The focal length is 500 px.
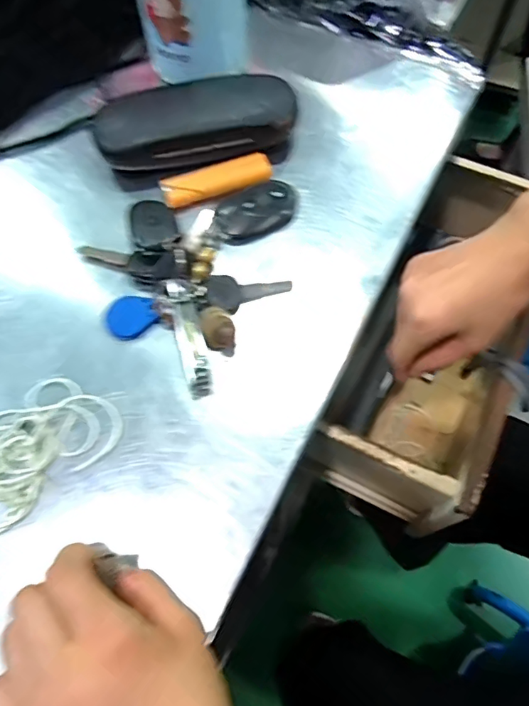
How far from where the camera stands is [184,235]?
14.16 inches

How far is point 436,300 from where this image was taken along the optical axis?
32.7 centimetres

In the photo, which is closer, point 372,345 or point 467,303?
point 467,303

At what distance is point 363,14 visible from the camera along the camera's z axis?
0.465m

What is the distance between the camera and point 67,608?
223 millimetres

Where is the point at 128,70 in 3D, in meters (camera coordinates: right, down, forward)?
(-0.120, -0.248, 0.441)

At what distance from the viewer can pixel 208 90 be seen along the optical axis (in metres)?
0.390

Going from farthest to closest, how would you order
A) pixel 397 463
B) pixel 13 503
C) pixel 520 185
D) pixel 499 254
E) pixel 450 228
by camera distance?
pixel 450 228 → pixel 520 185 → pixel 397 463 → pixel 499 254 → pixel 13 503

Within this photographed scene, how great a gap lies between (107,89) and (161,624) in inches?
16.34

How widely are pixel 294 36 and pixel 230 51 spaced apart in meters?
0.117

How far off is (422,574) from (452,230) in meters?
0.726

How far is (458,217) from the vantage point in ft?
1.831

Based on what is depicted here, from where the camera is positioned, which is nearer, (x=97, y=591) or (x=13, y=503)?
(x=97, y=591)

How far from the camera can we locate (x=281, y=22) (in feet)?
1.616

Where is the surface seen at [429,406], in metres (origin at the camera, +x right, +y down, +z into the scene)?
(0.160, 0.052, 0.487)

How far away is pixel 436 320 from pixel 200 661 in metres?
0.237

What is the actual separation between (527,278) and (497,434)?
10.7 cm

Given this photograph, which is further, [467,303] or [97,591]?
[467,303]

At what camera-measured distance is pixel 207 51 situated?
402mm

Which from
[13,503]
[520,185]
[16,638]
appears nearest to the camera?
[16,638]

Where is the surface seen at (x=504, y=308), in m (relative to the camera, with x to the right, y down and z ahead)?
(0.154, -0.028, 0.321)

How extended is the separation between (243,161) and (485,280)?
7.73 inches

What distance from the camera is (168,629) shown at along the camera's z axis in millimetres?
234
